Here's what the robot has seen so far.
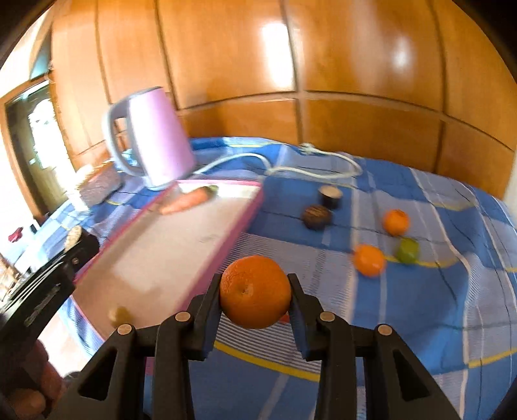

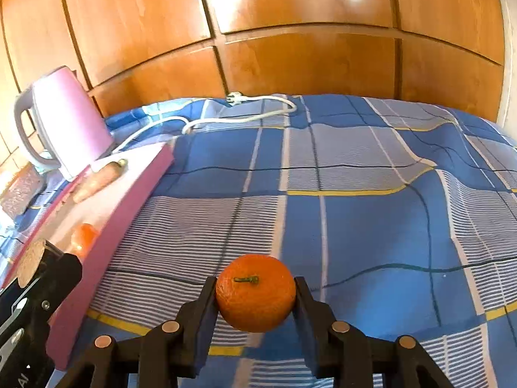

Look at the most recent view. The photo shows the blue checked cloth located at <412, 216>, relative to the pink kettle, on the right.
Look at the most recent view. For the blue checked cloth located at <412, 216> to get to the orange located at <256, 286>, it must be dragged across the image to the left.
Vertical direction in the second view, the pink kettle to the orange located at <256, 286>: down.
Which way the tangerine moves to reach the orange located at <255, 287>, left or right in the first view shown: left.
